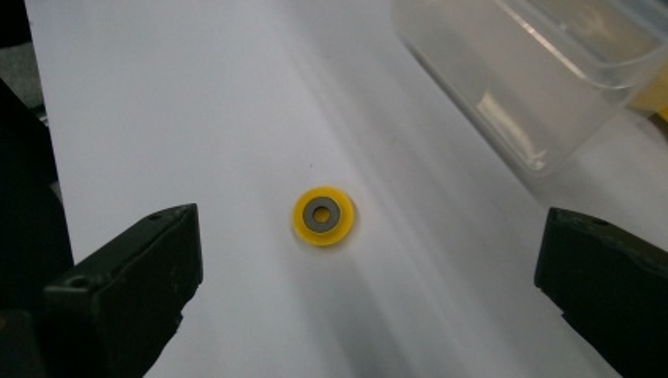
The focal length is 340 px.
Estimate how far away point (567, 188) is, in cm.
16.1
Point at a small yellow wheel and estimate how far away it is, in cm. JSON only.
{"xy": [323, 213], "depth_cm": 16.8}
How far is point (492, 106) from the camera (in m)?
0.182
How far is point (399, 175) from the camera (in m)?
0.173
